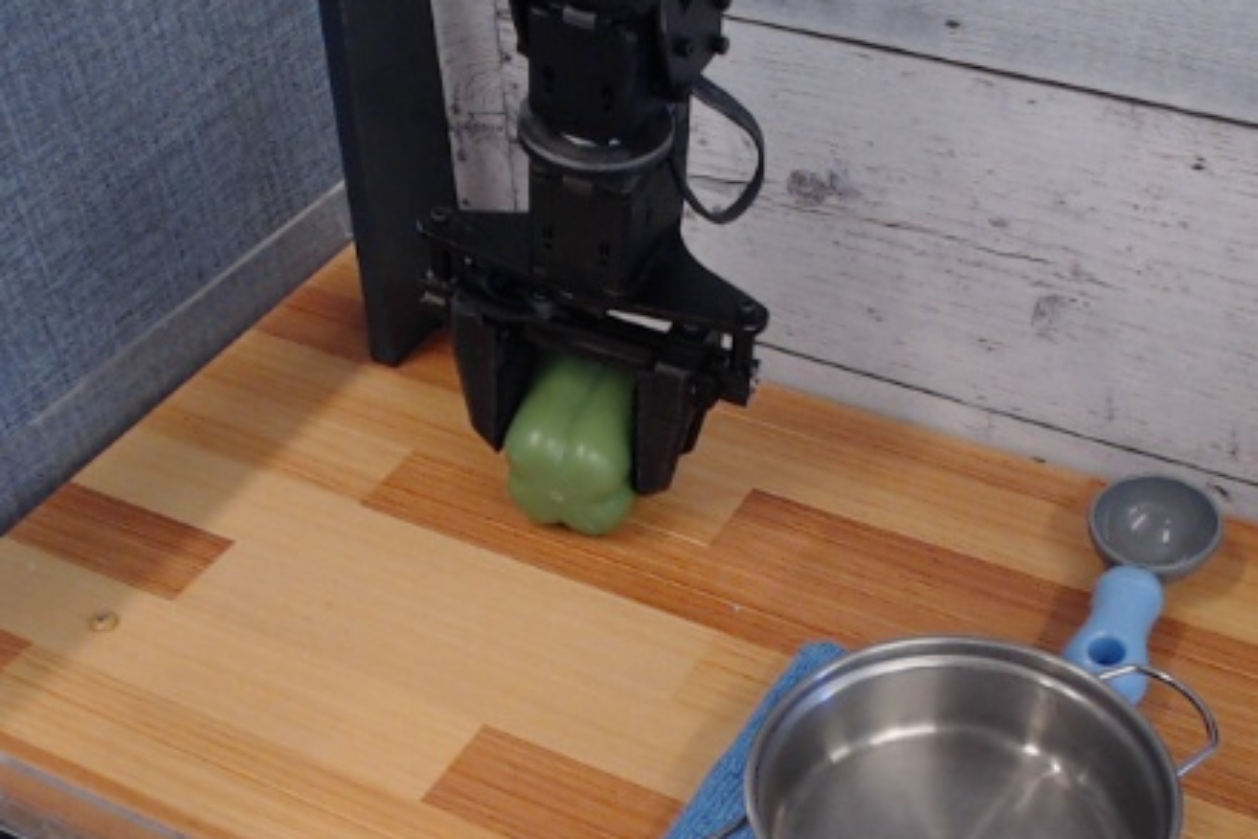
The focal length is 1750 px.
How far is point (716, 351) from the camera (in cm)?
49.0
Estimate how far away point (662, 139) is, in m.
0.445
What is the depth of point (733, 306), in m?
0.475
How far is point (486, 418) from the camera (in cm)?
51.7
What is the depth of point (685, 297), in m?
0.476
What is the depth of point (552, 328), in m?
0.495
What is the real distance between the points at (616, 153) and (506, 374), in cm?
9.4
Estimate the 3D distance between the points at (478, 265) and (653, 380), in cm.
6.2
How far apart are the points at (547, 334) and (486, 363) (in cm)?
1.9
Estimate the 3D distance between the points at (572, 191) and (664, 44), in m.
0.050
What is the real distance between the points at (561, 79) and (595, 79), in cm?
1.0
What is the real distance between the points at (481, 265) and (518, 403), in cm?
5.0
